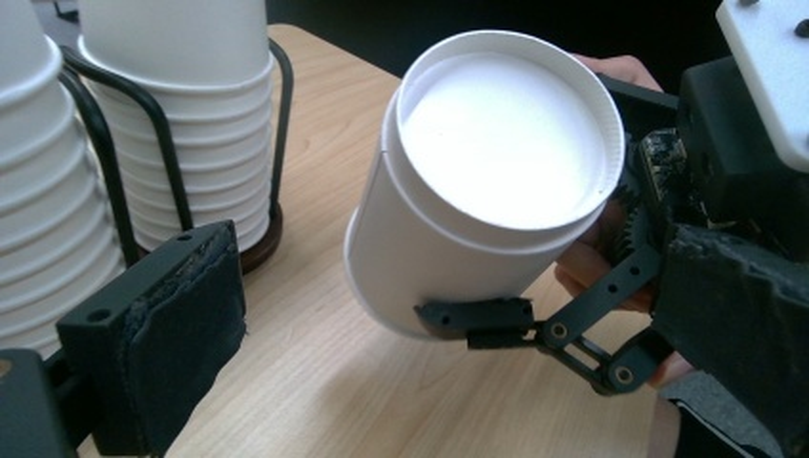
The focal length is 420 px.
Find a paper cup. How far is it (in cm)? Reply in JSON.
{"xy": [495, 168], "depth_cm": 11.8}
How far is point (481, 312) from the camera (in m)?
0.138
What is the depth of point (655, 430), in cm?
25.4
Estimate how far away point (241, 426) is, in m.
0.206
